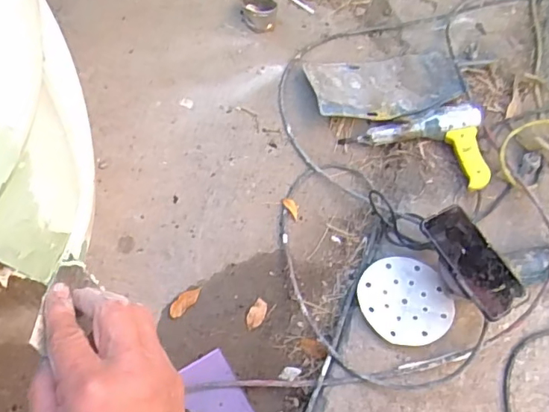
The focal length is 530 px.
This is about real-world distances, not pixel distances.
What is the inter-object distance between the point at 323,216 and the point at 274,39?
0.39 m

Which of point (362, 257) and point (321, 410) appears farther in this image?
point (362, 257)

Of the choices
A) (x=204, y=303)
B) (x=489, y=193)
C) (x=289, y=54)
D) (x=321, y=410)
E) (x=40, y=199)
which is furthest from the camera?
(x=289, y=54)

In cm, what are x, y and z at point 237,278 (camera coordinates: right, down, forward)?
(-5.9, 11.6, 84.8)

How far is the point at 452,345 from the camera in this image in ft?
2.59

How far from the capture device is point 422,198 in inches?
35.61

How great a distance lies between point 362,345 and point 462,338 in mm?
154

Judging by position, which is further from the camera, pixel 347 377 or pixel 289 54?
pixel 289 54

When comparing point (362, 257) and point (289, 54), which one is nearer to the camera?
point (362, 257)

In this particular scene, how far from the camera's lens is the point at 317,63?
1015 mm

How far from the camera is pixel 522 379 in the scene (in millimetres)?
783

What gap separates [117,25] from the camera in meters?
1.02

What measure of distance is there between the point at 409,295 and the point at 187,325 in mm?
342

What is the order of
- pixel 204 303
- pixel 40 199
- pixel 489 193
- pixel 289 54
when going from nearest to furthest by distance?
pixel 40 199, pixel 204 303, pixel 489 193, pixel 289 54

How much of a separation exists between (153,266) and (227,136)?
270 millimetres

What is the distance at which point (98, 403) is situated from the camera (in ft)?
1.06

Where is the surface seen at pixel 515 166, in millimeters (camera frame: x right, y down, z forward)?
(425, -71, 942)

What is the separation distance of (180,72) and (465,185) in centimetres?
55.6

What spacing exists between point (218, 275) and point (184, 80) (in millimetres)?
385

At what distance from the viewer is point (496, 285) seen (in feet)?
2.38

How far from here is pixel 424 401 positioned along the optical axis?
2.480 feet

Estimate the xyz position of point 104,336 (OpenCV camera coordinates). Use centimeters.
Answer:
(-11.3, 8.7, 35.5)

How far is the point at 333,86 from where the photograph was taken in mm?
991
